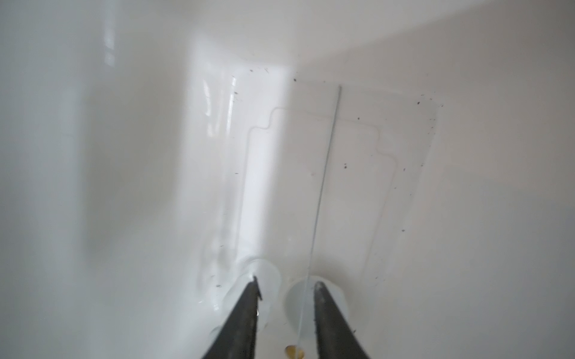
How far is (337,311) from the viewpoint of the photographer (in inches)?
2.88

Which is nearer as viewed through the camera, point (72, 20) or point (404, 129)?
point (72, 20)

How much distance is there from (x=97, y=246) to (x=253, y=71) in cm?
16.5

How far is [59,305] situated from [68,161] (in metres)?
0.07

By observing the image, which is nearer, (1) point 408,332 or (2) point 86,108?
(2) point 86,108

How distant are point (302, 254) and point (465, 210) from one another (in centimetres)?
14.8

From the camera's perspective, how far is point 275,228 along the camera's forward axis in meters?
0.21

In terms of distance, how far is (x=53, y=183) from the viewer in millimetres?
94

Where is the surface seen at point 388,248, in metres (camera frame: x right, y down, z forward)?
(0.095, 0.060, 0.188)

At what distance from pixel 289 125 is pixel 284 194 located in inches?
2.46

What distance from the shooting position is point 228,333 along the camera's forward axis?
6.5 centimetres

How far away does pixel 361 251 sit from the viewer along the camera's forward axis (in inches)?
7.67

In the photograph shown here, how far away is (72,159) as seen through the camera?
0.323 feet

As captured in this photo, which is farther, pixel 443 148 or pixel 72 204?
pixel 443 148

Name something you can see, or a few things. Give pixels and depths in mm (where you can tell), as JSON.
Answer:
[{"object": "small clear beaker", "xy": [269, 275]}, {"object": "small white round dish", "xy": [293, 306], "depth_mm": 228}, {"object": "thin clear pipette", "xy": [323, 186]}]

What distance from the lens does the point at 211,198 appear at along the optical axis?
21.5cm

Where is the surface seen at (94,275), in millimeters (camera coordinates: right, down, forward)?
(-115, 55, 121)

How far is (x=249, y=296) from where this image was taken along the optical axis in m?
0.08
